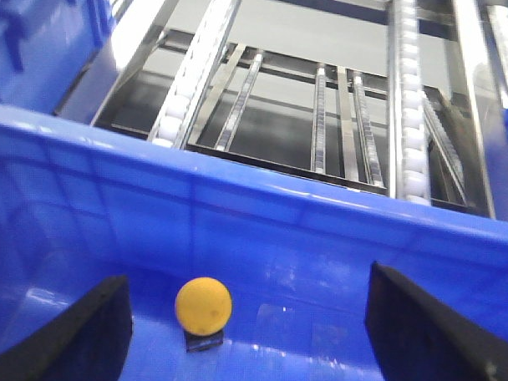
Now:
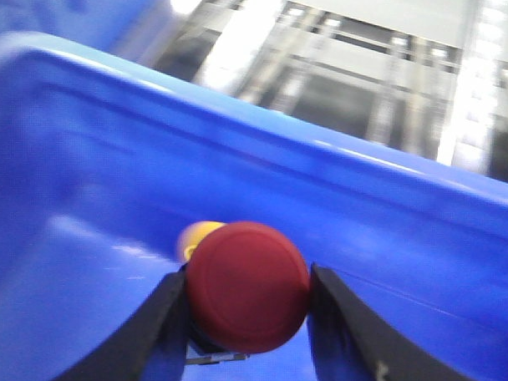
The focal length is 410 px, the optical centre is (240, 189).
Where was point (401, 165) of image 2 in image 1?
[378, 207]
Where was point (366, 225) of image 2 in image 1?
[345, 262]
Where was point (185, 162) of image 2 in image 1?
[162, 221]
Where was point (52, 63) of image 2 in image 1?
[15, 136]
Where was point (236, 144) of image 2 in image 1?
[217, 200]
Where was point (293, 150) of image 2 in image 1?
[276, 203]
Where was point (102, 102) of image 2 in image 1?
[71, 170]
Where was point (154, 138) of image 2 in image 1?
[128, 201]
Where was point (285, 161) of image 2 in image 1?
[267, 213]
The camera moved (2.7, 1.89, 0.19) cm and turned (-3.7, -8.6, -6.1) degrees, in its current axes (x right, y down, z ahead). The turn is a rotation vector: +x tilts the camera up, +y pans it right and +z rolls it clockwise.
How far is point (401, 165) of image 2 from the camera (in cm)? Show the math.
Match in image 1: (378, 207)
Lens distortion: small
Without the rotation = (378, 207) rotated by (3.7, 8.6, 6.1) degrees = (449, 200)
Disparity in x = 449 − 401 = 48 px
Pixels from centre = 449 − 240 = 209 px
Depth = (focal length × move right − pixels from centre × move ahead) ÷ disparity = (410 × 2.7 − 209 × 0.19) ÷ 48 = (1107 − 39.71) ÷ 48 = 1067.29 ÷ 48 = 22.2 cm
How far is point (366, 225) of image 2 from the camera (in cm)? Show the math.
Match in image 1: (345, 262)
Lens distortion: small
Without the rotation = (345, 262) rotated by (3.7, 8.6, 6.1) degrees = (405, 252)
Disparity in x = 405 − 366 = 39 px
Pixels from centre = 405 − 240 = 165 px
Depth = (focal length × move right − pixels from centre × move ahead) ÷ disparity = (410 × 2.7 − 165 × 0.19) ÷ 39 = (1107 − 31.35) ÷ 39 = 1075.65 ÷ 39 = 27.6 cm
